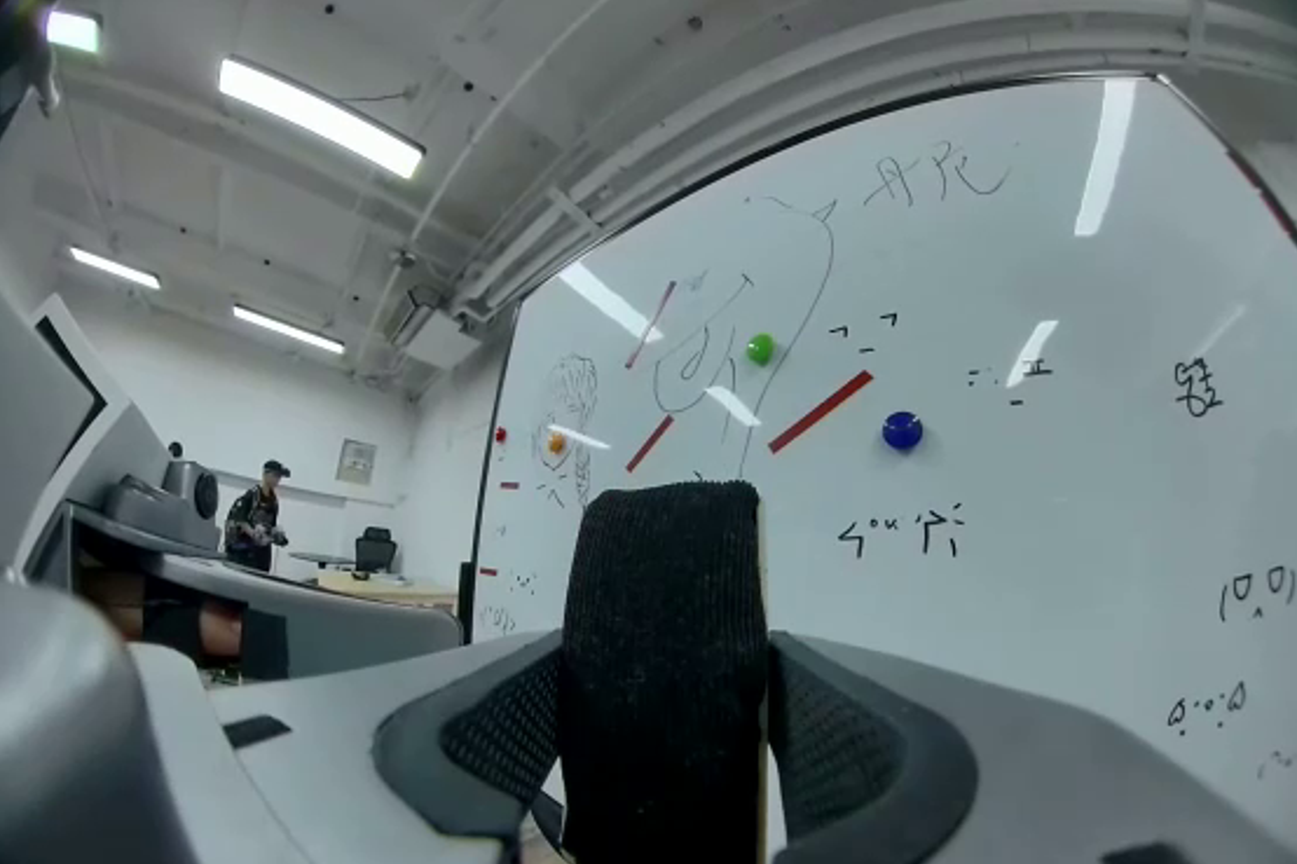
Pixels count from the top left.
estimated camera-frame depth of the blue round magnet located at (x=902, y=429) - 23.4 cm
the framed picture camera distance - 380.3 cm
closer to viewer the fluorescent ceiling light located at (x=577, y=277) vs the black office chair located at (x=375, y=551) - The fluorescent ceiling light
